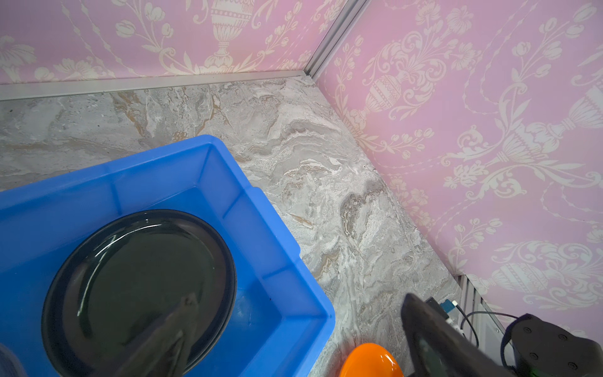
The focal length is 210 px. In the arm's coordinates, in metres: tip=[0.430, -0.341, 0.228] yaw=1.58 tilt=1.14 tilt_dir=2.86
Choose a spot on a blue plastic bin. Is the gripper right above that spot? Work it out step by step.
Blue plastic bin: pixel (187, 176)
Where the gripper would land: (211, 321)
Error right in the picture: about -0.064 m
Error up in the picture: about 0.145 m
Picture right, in the arm's axes = (cos(yaw), sin(yaw)) = (cos(1.58), sin(1.58)) = (-0.009, 1.000)
Picture up, in the arm's axes = (-sin(yaw), cos(yaw)) = (-1.000, -0.009)
Move = error right * picture right + error up * picture up = -0.064 * (-0.009, 1.000) + 0.145 * (-1.000, -0.009) = (-0.144, -0.065) m
Target = tip + move = (0.430, -0.341) + (-0.144, -0.065) = (0.286, -0.406) m
Length of the move = sqrt((-0.144)^2 + (-0.065)^2) = 0.158 m
Lined up (within 0.02 m)? 0.158 >= 0.02, so no
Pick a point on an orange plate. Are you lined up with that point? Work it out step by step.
Orange plate: pixel (369, 362)
Where the gripper would land: (211, 321)
Error right in the picture: about 0.254 m
Error up in the picture: about -0.043 m
Picture right, in the arm's axes = (cos(yaw), sin(yaw)) = (cos(1.58), sin(1.58)) = (-0.009, 1.000)
Picture up, in the arm's axes = (-sin(yaw), cos(yaw)) = (-1.000, -0.009)
Move = error right * picture right + error up * picture up = 0.254 * (-0.009, 1.000) + (-0.043) * (-1.000, -0.009) = (0.041, 0.254) m
Target = tip + move = (0.430, -0.341) + (0.041, 0.254) = (0.471, -0.087) m
Length of the move = sqrt(0.041^2 + 0.254^2) = 0.257 m
Lined up (within 0.02 m)? 0.257 >= 0.02, so no
